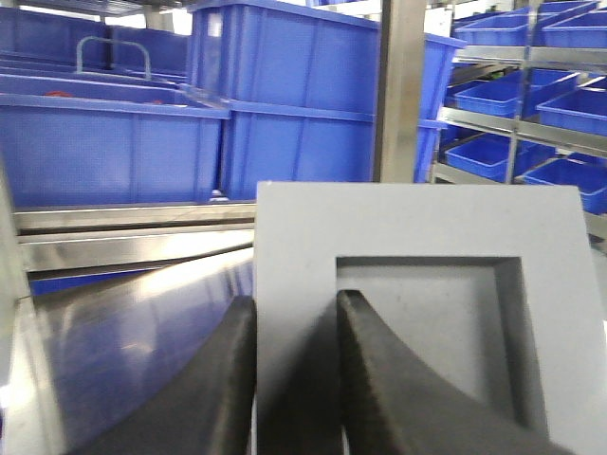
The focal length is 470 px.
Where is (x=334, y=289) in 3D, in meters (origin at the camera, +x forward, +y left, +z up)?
(0.114, -0.010, -0.020)

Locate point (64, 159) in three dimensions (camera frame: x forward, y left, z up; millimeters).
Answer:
(663, 320, 69)

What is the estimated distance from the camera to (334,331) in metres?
0.112

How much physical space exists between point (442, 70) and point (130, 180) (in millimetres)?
621

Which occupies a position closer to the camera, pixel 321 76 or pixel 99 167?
pixel 99 167

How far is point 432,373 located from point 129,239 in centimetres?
63.4

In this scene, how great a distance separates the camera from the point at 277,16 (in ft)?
2.404

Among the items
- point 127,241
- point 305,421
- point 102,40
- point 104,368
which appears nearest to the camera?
point 305,421

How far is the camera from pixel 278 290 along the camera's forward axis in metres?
0.112

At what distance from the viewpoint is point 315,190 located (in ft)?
0.391

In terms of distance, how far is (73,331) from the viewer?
1.753ft

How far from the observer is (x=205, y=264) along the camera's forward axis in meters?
0.685

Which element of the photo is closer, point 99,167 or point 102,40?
point 99,167

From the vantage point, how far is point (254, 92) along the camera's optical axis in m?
0.761

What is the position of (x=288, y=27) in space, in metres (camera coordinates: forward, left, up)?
(0.749, 0.005, 0.289)

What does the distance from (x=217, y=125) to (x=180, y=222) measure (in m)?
0.164

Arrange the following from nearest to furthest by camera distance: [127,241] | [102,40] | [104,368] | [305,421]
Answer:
1. [305,421]
2. [104,368]
3. [127,241]
4. [102,40]

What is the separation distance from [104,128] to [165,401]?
0.664 meters

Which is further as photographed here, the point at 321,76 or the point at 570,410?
the point at 321,76

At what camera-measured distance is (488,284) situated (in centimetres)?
12.7

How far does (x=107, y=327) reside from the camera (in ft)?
1.771

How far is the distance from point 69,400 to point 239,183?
0.444 metres

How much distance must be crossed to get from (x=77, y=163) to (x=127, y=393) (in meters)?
0.366
